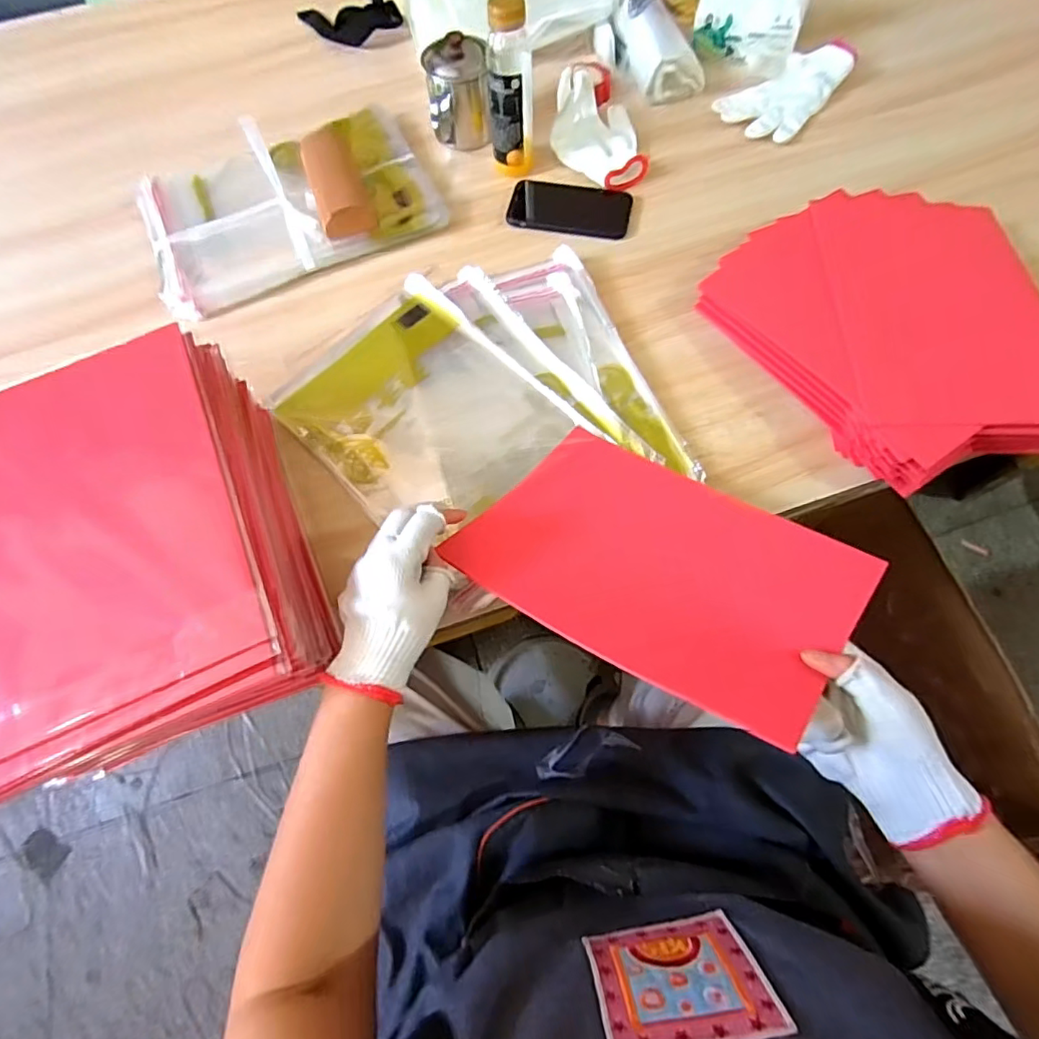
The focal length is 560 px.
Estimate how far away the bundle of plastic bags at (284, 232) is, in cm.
70.2
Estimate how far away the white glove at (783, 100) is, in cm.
75.6
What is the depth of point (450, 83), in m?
0.679
